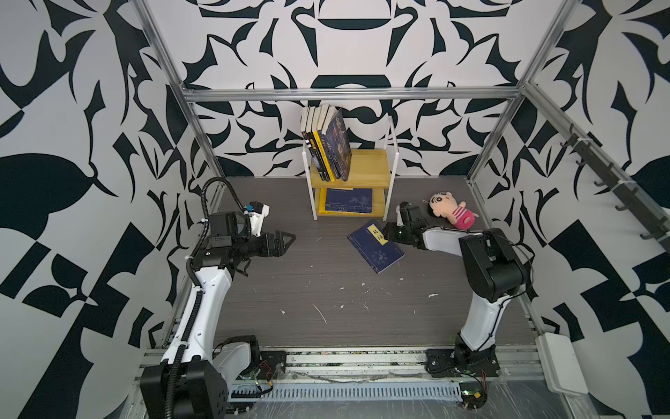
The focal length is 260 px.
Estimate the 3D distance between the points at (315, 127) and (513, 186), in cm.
78.7
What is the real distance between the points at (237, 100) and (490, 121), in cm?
99.4
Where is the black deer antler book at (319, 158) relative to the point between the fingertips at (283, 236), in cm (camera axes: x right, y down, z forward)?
10.6, -24.7, 6.6
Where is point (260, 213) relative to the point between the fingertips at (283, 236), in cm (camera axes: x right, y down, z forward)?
-4.5, -7.4, -7.6
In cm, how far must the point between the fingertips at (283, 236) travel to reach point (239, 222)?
16.6
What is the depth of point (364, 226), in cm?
104.7
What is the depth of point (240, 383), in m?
0.729
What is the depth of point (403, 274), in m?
0.944
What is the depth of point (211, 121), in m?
1.050
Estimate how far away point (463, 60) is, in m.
0.888
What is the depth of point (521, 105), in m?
0.980
